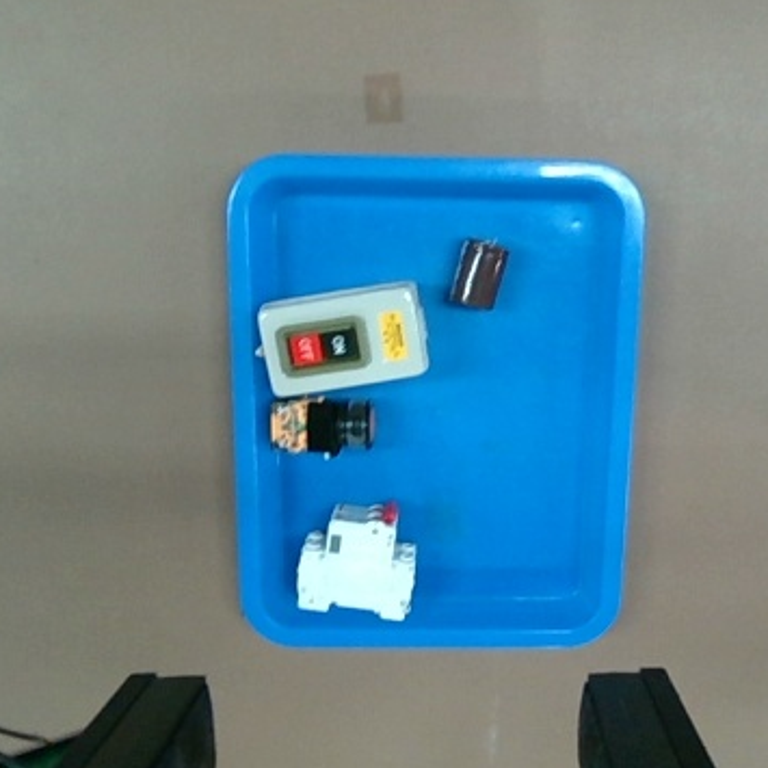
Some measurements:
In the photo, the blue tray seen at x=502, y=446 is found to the right of the gripper.
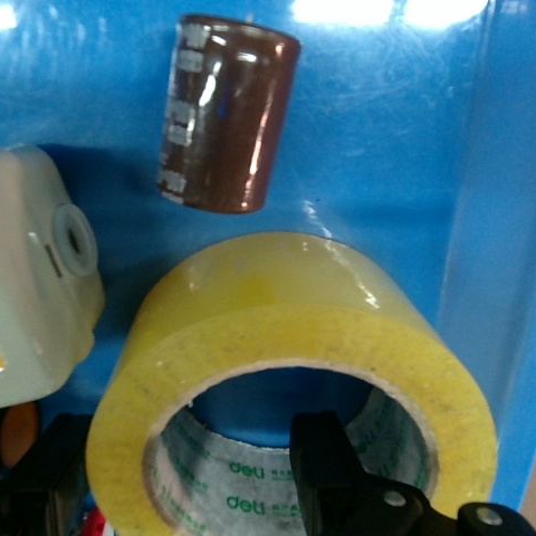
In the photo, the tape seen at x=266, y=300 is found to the right of the gripper.
